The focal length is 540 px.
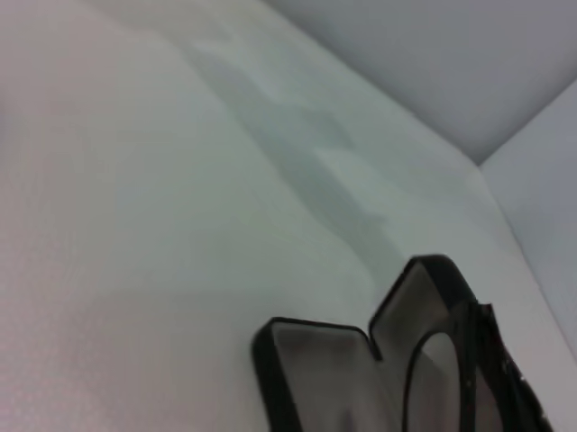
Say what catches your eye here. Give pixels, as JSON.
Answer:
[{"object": "open case", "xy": [315, 361]}, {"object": "glasses", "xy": [410, 380]}]

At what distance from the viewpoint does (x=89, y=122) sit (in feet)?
0.92

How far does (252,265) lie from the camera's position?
0.29m

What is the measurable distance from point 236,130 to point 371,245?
121 mm

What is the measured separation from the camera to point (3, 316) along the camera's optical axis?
188mm

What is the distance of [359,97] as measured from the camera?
55.2 cm

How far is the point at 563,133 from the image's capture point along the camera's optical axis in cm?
58.1

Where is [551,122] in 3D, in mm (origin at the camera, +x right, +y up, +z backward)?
(280, 104, -601)

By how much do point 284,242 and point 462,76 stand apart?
1.308 ft

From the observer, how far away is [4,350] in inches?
7.18

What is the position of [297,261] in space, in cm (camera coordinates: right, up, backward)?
(0.1, -2.5, -31.0)

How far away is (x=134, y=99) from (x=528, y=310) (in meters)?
0.36

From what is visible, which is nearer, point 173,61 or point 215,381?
point 215,381

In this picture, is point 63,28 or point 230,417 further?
point 63,28

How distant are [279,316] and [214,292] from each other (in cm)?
3.5

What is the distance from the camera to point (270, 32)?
52.7cm

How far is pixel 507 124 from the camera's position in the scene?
0.65m

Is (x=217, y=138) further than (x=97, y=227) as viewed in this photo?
Yes
